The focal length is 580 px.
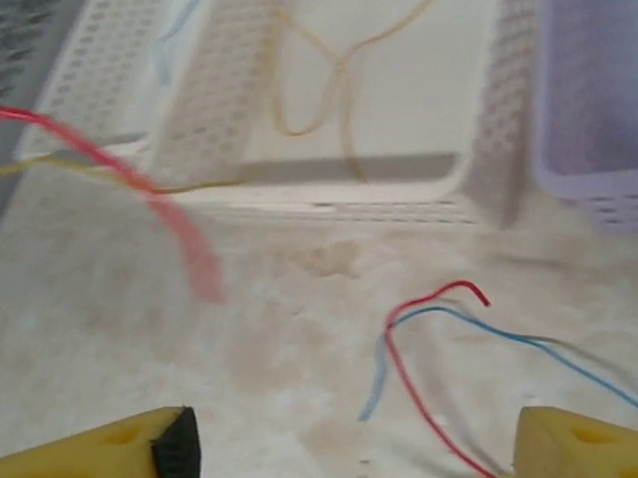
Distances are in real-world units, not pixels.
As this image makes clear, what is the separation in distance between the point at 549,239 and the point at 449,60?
0.16 metres

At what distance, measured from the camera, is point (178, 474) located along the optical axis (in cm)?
8.9

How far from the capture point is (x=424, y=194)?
0.27m

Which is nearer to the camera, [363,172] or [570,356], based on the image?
[570,356]

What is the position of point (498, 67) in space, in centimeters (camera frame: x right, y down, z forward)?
(9.1, -8.6, 28.1)

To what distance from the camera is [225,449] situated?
38.4cm

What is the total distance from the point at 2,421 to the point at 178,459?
548 millimetres

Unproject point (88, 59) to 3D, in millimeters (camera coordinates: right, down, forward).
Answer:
(-238, -186, 597)

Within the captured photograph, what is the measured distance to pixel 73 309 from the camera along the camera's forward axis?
1.797 ft

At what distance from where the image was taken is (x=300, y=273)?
402 millimetres

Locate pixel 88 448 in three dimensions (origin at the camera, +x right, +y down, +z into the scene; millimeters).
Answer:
(-31, 28, 79)

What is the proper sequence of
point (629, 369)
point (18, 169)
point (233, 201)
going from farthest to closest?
point (18, 169)
point (233, 201)
point (629, 369)

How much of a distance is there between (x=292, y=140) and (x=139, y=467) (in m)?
0.40

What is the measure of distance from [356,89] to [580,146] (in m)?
0.20

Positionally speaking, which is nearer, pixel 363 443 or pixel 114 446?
pixel 114 446

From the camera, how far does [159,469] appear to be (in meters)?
0.08

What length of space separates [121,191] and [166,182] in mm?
174

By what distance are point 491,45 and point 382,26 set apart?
18.8cm

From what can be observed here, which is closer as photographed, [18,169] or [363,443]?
[363,443]

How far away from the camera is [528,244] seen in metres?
0.31

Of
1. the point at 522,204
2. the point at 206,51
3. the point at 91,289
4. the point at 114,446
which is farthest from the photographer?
the point at 91,289

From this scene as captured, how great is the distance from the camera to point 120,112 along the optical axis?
62.6 cm

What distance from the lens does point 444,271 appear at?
1.106 feet
